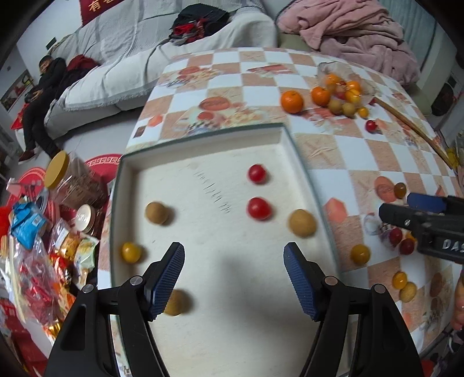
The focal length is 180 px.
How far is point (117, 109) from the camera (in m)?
0.906
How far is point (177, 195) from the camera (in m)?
0.198
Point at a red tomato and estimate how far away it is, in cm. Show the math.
Location: (258, 208)
Edges: (250, 200), (267, 218)
Span in the image = sqrt((267 - 250)^2 + (218 - 200)^2) = 25 px
True span ≈ 2.5 cm
Distance from the camera = focal length * true span / span in the image = 180 * 2.5 / 25 = 18.0 cm
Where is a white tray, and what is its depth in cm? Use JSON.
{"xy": [247, 325], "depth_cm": 13.8}
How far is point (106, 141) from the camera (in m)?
1.046
